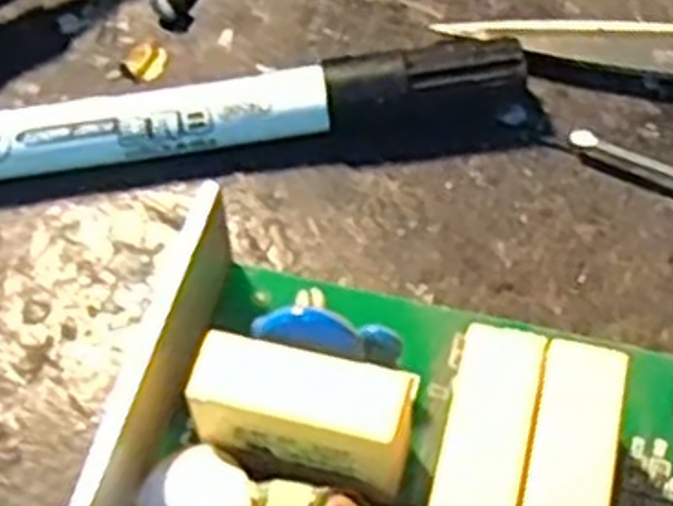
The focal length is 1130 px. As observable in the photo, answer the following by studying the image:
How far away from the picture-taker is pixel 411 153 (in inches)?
9.97

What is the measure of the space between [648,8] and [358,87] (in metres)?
0.079

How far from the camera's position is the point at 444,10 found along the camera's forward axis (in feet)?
0.908

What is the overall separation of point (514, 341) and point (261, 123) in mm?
120

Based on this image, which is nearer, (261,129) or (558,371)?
(558,371)

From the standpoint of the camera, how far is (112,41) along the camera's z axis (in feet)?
0.911

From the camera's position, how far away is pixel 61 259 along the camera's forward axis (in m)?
0.243

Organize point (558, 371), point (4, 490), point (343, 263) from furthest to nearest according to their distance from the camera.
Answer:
1. point (343, 263)
2. point (4, 490)
3. point (558, 371)

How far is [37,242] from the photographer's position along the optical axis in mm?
245

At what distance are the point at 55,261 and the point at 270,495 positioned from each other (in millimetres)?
122

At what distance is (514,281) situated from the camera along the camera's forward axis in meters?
0.235

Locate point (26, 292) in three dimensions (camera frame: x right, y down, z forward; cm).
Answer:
(-6.6, 0.8, 23.9)

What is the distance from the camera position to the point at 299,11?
281 mm

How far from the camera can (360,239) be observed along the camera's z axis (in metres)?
0.241

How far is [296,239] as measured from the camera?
0.242 metres

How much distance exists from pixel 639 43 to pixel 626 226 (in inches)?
1.79

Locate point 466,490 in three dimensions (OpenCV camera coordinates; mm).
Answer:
(15, 27, 129)

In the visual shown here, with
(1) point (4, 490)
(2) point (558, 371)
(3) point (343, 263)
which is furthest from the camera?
(3) point (343, 263)

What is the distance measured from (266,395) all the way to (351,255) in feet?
0.343

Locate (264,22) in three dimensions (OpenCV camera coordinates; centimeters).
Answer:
(-1.8, -5.7, 27.9)

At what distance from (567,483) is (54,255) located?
0.146m

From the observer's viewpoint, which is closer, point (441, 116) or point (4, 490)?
point (4, 490)

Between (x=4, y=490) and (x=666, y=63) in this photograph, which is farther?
(x=666, y=63)
